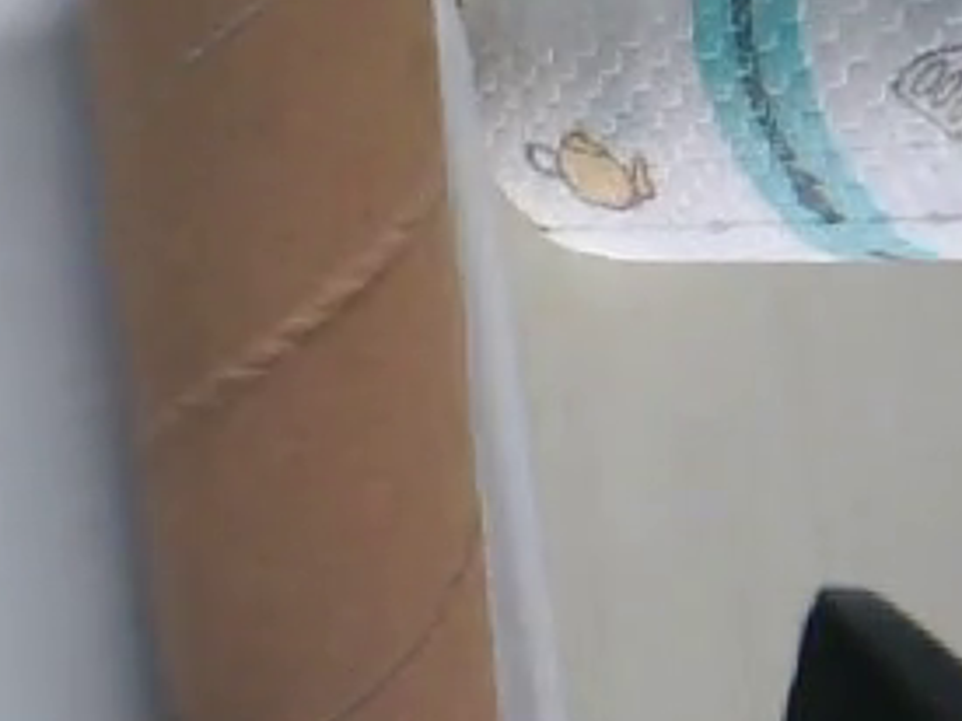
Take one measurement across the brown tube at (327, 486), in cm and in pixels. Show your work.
Actual span ≈ 4.7 cm
Edge pixels: (144, 504), (471, 473)
Apparent span = √((471 - 144)² + (504 - 473)²) = 328 px
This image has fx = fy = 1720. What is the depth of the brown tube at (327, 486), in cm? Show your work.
Distance = focal length × actual span / apparent span = 1720 × 4.7 / 328 = 24.6 cm
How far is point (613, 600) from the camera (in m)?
0.337
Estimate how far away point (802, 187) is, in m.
0.264
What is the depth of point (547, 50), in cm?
29.4
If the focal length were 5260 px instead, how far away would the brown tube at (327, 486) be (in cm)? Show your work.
Distance = focal length × actual span / apparent span = 5260 × 4.7 / 328 = 75.4 cm
